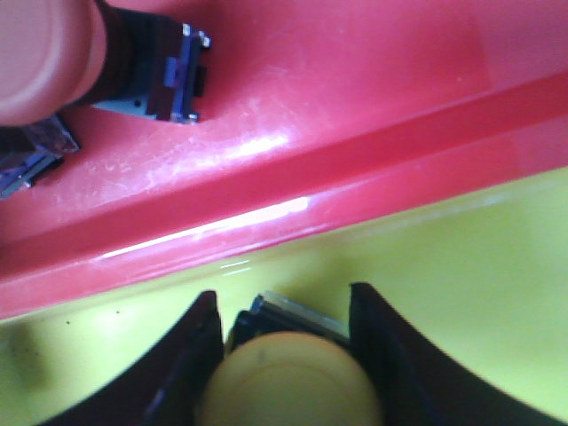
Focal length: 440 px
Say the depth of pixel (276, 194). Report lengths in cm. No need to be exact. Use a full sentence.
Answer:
Along the camera's viewing axis, pixel (276, 194) is 13 centimetres out.
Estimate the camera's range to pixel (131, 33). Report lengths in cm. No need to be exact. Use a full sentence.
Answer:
In camera coordinates, pixel (131, 33) has a depth of 11 centimetres.
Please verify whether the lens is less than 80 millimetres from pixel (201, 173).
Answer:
no
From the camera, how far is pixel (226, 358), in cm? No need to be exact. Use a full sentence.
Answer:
The camera is separated from pixel (226, 358) by 9 centimetres.
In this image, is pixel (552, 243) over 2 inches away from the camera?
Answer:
yes
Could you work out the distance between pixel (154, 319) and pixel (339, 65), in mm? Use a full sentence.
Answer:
Pixel (339, 65) lies at a distance from pixel (154, 319) of about 121 millimetres.
